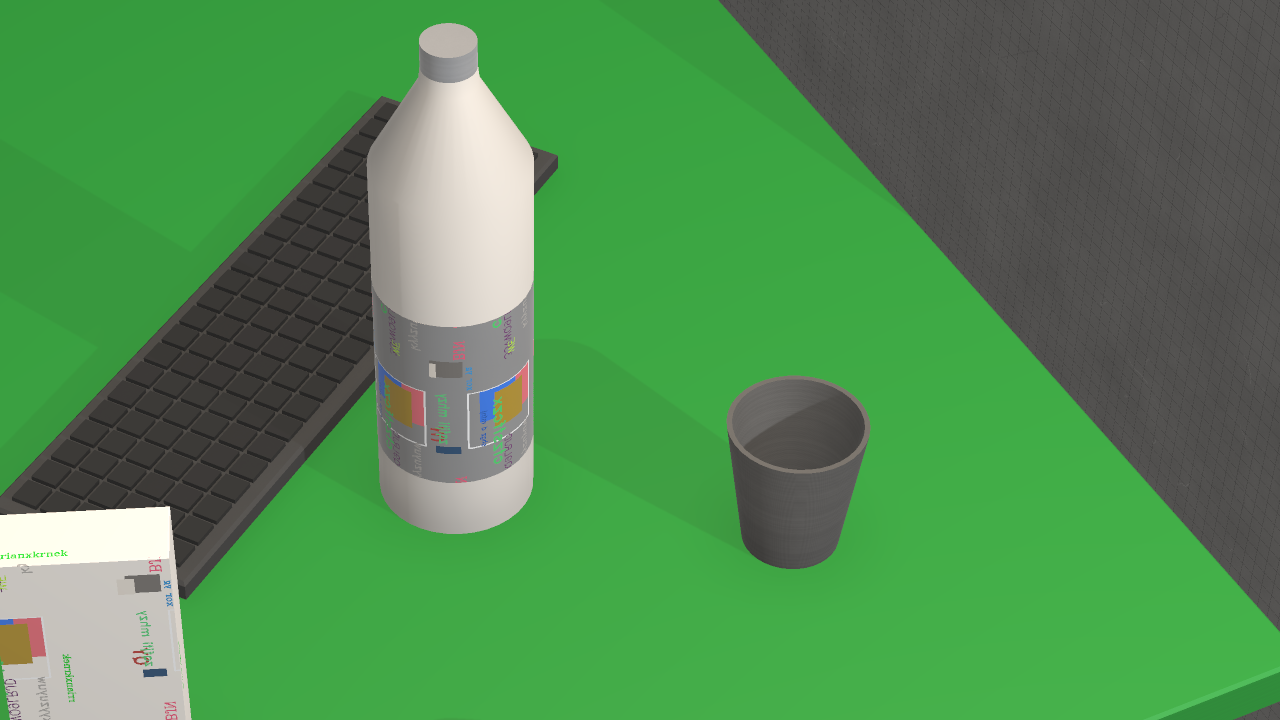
[request] Depth of the keyboard located at column 236, row 373 from the viewer? Use m. A rough figure will do. Number only.
[reply] 1.9
[request] Need depth of the bottle located at column 452, row 296 from the camera. Use m. A rough figure will do. Number only.
[reply] 1.7
[request] Is distance camera to the spot at column 62, row 716 smaller than 2m?
[reply] yep
